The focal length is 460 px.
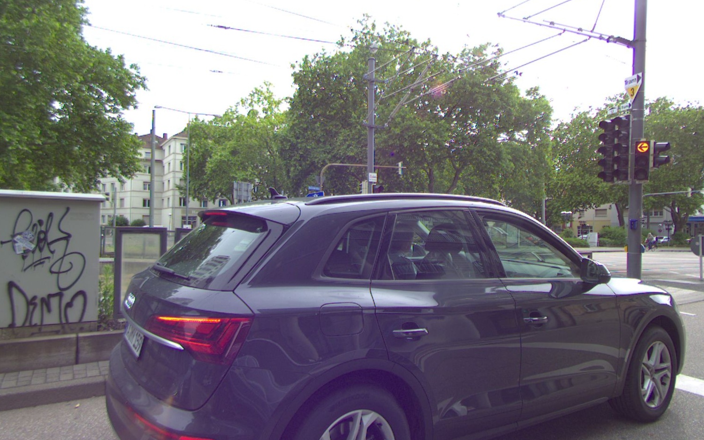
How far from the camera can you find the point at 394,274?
3.60 meters

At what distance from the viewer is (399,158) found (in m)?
38.9

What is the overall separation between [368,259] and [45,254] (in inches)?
127

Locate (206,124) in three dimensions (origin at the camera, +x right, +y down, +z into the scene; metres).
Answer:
(-20.87, -13.13, 64.66)

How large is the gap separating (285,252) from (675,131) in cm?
7321

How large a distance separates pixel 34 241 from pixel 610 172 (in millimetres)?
10549

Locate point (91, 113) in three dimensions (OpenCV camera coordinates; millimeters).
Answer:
(-17355, -6837, 29745)

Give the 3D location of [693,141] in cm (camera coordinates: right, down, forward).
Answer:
(4364, -969, 6130)

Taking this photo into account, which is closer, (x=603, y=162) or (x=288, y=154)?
(x=603, y=162)

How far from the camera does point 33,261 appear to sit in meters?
3.91

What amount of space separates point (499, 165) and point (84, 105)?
30.5m

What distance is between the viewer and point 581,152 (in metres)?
75.0

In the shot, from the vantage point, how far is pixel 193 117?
213 ft

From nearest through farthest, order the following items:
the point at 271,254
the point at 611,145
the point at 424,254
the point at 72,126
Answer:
the point at 271,254 < the point at 424,254 < the point at 611,145 < the point at 72,126

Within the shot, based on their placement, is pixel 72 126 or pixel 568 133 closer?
pixel 72 126

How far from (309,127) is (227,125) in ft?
68.8

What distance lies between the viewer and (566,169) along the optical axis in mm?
74613

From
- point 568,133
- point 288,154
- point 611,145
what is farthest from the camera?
point 568,133

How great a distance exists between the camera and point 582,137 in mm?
72378

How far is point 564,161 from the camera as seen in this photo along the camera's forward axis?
77.5m

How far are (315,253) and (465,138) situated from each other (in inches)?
1455

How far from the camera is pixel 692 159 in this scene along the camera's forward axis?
204ft

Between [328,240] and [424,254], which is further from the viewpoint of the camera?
[424,254]
